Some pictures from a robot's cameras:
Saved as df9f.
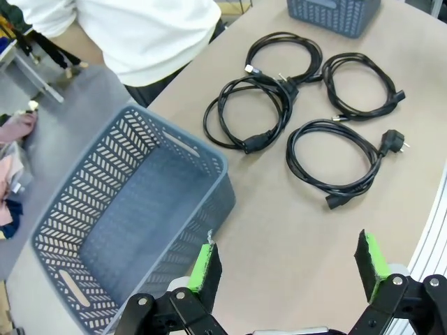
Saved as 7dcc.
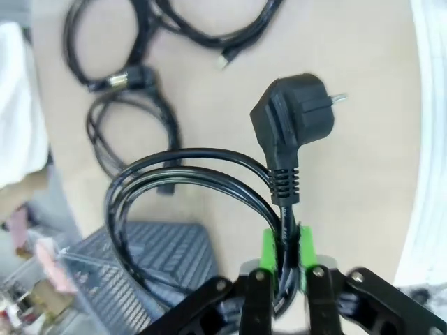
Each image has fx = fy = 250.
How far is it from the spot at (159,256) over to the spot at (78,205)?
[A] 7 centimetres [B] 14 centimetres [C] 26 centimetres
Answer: C
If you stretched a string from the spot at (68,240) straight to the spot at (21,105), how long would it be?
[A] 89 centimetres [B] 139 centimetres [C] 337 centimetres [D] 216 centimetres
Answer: D
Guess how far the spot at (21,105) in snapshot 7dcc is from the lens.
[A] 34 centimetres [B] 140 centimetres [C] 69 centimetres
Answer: A
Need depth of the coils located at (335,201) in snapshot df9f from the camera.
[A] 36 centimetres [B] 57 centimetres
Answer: A
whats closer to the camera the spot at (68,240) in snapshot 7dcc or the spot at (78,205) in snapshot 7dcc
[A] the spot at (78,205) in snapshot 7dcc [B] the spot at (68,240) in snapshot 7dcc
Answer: A
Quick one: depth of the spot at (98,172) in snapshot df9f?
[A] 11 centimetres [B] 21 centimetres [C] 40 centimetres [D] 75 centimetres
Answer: C
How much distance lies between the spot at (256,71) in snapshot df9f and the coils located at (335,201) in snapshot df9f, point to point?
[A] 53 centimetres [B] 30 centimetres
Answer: B
